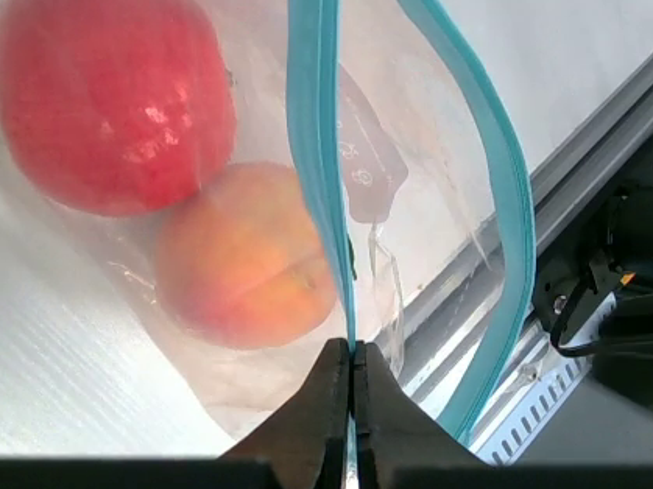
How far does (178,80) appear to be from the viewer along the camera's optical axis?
0.198m

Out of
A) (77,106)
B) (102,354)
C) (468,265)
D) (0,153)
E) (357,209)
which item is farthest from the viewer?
(468,265)

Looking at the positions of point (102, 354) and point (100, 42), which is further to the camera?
point (102, 354)

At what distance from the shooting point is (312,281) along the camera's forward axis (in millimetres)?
226

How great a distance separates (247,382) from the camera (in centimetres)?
30.1

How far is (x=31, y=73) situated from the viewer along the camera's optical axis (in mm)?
189

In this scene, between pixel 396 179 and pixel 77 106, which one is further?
pixel 396 179

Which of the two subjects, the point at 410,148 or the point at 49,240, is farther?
the point at 410,148

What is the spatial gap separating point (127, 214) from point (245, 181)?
4.3cm

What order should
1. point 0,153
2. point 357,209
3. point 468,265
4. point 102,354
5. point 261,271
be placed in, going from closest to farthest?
point 261,271, point 0,153, point 102,354, point 357,209, point 468,265

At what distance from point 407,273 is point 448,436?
26.9cm

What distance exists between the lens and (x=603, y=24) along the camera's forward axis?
1.337ft

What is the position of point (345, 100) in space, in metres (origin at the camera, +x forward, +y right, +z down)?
(0.309, 0.010, -0.072)

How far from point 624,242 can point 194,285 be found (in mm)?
322

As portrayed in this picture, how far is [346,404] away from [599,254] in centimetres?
37.9

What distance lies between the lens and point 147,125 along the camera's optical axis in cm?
19.5

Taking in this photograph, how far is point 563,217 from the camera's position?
1.334 feet

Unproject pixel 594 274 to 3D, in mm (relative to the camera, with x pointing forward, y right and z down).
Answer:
(425, 193, 22)

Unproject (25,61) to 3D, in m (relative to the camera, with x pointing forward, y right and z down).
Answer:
(0.190, -0.090, -0.055)

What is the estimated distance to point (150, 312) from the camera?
27.6 cm

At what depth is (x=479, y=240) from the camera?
379mm

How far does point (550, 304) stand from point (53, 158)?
0.333 metres

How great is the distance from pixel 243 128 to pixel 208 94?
75 mm
